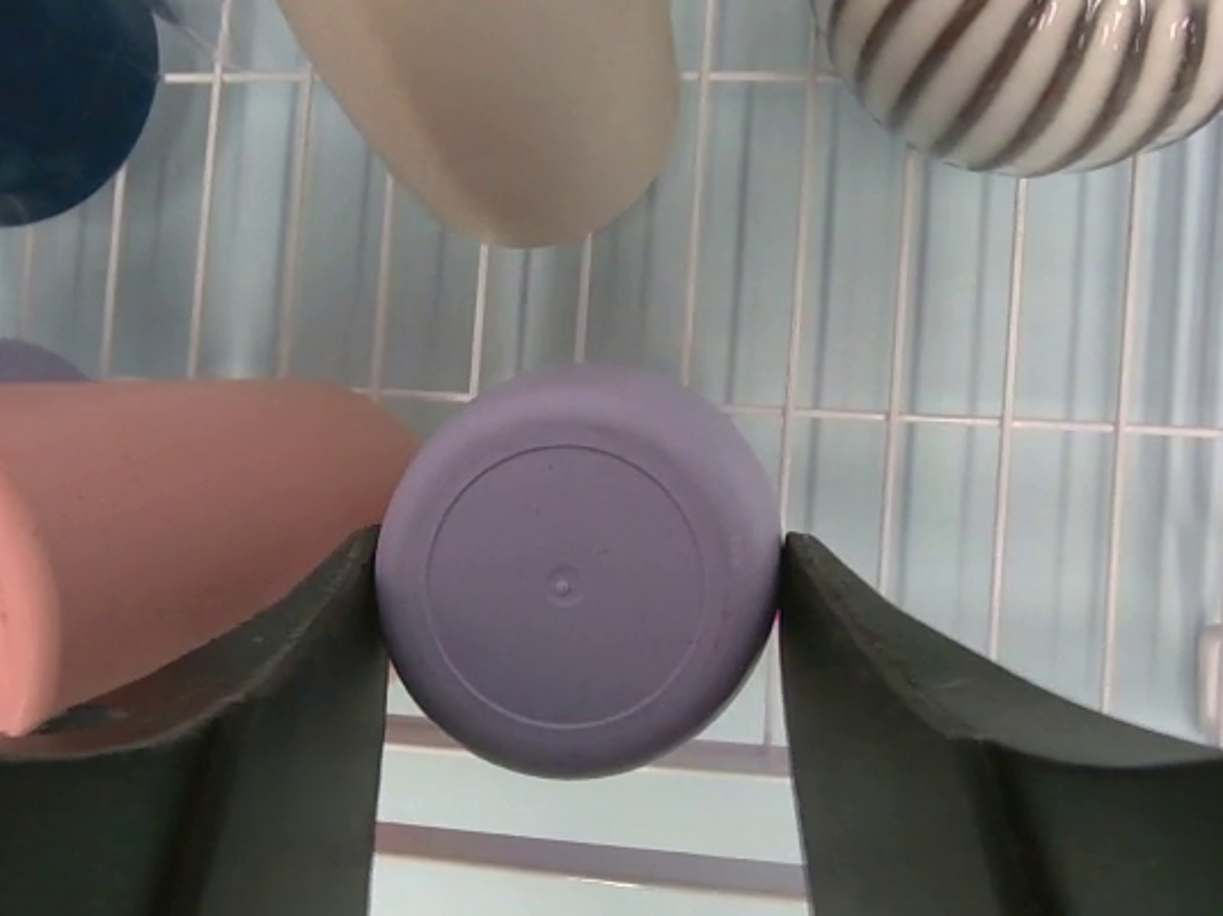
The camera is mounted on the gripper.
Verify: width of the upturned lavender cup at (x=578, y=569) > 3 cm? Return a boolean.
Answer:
true
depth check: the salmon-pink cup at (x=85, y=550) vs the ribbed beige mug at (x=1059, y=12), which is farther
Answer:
The ribbed beige mug is more distant.
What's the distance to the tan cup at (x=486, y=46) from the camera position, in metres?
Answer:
Close to 0.139 m.
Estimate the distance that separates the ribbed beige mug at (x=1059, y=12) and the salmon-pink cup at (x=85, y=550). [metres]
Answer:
Best guess: 0.167 m.
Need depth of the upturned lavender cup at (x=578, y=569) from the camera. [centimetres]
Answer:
Looks like 12.1 cm.
